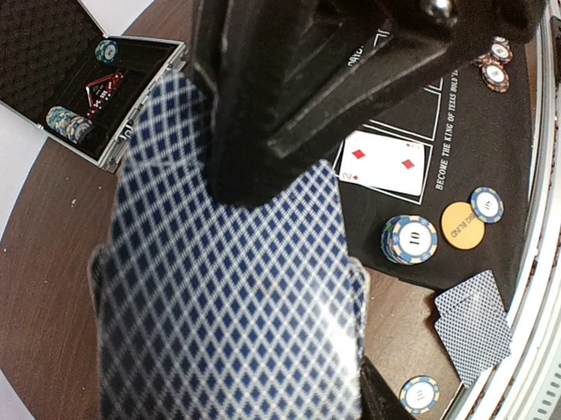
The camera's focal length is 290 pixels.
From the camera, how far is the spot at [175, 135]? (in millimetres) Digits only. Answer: 60
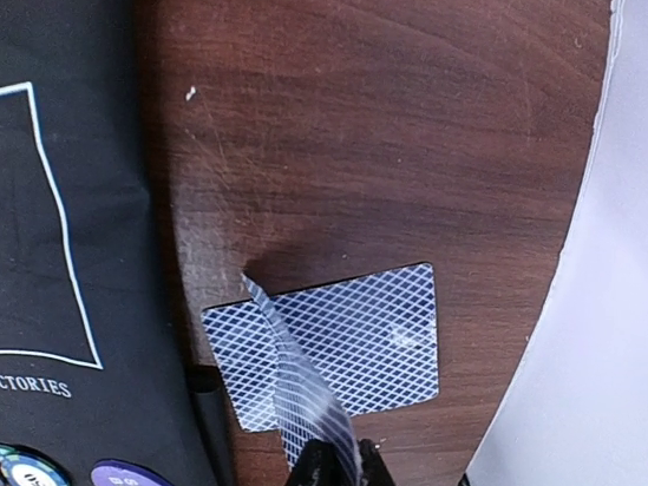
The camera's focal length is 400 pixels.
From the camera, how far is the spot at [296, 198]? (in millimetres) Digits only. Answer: 124
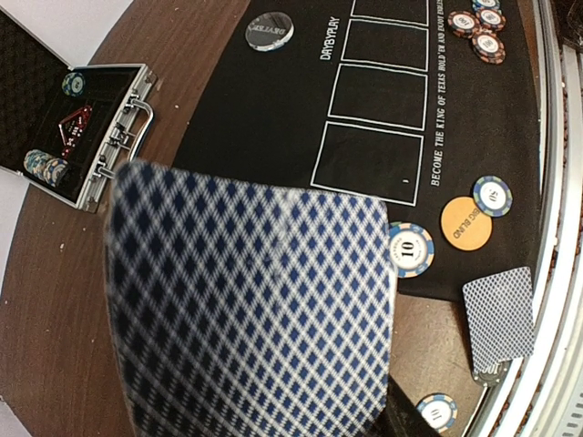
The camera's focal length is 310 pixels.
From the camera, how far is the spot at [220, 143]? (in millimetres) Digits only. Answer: 304
